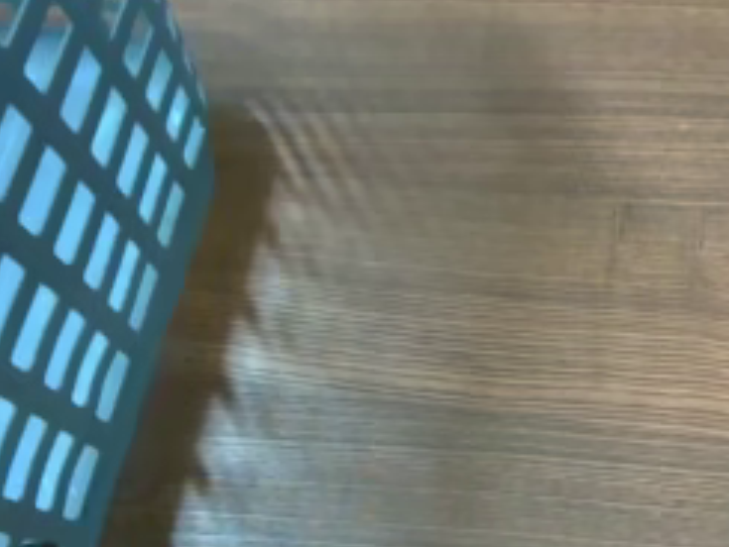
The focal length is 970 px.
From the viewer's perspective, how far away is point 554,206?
0.432 meters

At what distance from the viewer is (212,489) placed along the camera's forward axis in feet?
1.365

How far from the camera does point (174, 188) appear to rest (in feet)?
1.352

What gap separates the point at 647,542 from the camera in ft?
1.199

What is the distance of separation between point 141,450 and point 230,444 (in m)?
0.038

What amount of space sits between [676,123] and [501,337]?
5.21 inches

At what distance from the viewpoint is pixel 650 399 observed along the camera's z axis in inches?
15.24

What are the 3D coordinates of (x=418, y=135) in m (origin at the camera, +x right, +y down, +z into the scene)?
(0.027, -0.066, 0.462)

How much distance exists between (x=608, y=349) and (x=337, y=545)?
13.5 cm

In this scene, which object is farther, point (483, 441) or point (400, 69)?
point (400, 69)

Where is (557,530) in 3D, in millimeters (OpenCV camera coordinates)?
(77, 102, 376)

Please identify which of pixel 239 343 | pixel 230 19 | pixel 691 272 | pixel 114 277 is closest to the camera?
pixel 114 277

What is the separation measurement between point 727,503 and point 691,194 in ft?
0.455

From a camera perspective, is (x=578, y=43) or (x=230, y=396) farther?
(x=578, y=43)

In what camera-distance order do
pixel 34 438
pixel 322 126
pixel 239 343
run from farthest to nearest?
pixel 322 126 → pixel 239 343 → pixel 34 438

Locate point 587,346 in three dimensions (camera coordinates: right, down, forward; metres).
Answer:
(0.095, 0.031, 0.402)

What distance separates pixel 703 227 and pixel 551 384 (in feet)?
0.325

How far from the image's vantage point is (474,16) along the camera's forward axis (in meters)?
0.483

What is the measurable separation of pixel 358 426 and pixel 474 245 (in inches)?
3.70

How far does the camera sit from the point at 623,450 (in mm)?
382

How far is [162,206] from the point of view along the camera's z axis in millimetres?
403

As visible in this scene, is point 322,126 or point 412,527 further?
point 322,126

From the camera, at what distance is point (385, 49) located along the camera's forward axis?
48.6cm
